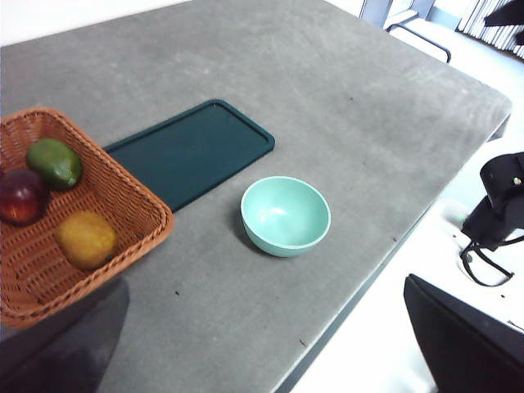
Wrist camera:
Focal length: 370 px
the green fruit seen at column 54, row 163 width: 4.9 centimeters
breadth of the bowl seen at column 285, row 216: 11.6 centimeters
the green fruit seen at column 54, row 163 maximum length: 7.7 centimeters
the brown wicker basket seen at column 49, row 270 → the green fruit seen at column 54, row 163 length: 13.4 centimeters
